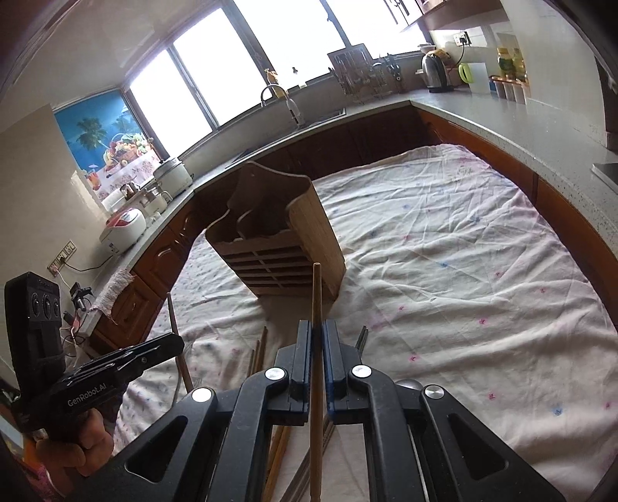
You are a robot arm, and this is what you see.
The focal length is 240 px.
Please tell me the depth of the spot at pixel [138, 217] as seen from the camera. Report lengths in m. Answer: About 1.164 metres
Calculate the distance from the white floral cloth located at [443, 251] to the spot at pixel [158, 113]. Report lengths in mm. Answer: About 2649 millimetres
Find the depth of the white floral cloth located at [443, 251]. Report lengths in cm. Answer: About 28.0 centimetres
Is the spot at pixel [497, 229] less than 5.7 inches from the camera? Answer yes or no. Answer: No
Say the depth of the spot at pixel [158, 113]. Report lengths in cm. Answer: About 162.8 centimetres
